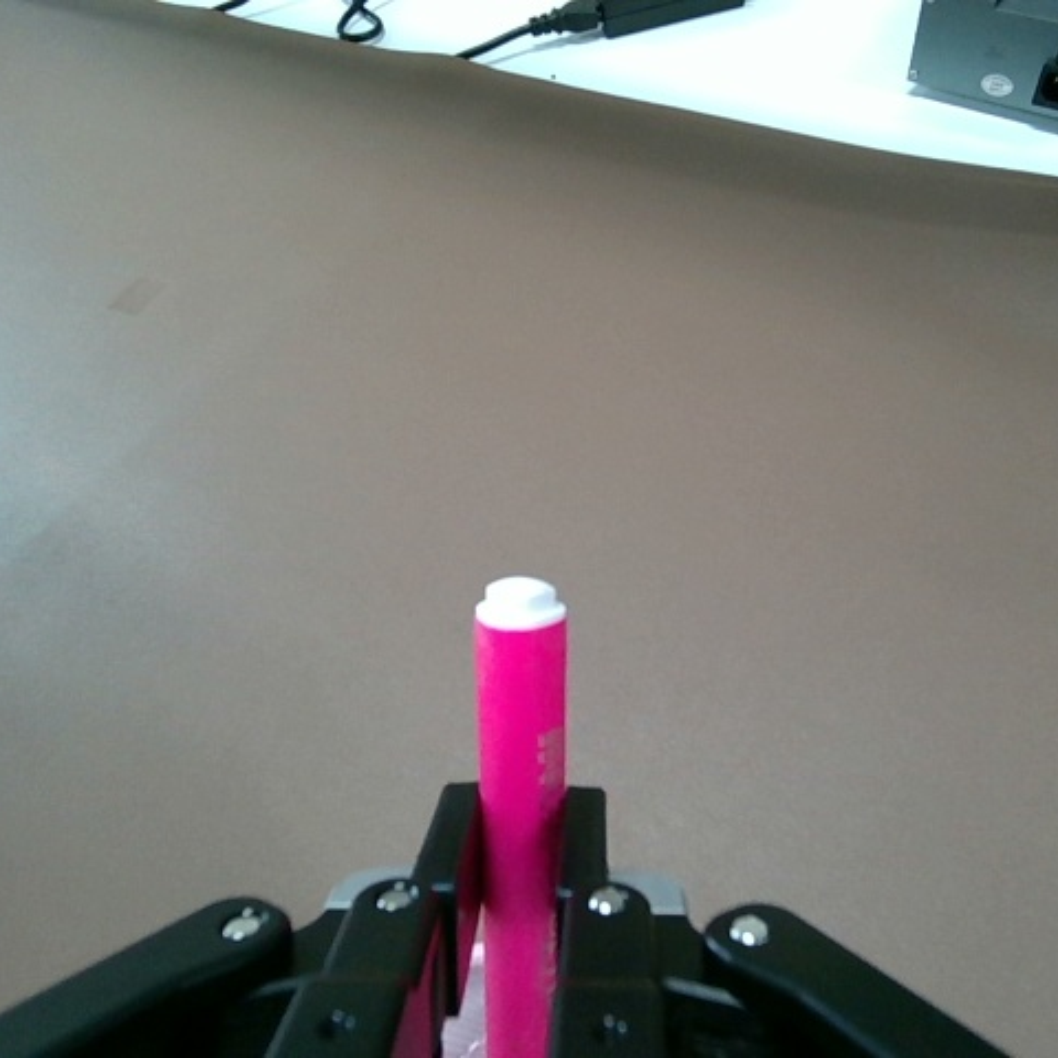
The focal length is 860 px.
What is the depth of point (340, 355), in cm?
45.1
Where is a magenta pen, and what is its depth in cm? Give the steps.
Pixel: (519, 616)
Opposite edges: (483, 817), (560, 817)
Span in the image = 560 - 483 = 77 px
True span ≈ 1.3 cm
Distance from the camera = focal length * true span / span in the image = 860 * 1.3 / 77 = 14.5 cm
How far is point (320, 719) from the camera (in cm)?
33.2
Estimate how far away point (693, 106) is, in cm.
55.2
